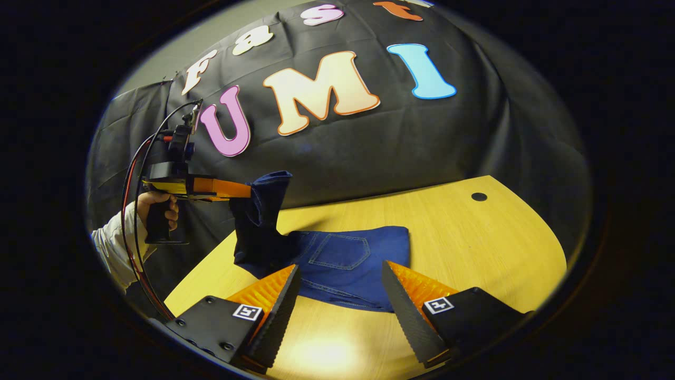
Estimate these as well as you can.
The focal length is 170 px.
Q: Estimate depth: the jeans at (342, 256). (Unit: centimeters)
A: 34.7
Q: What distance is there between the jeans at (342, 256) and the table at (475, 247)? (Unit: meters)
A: 0.295
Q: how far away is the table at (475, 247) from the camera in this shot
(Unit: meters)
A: 0.250
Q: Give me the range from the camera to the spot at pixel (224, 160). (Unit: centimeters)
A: 62.8
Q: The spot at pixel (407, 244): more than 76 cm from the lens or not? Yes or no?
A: No
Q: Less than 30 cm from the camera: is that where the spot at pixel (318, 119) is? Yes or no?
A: No
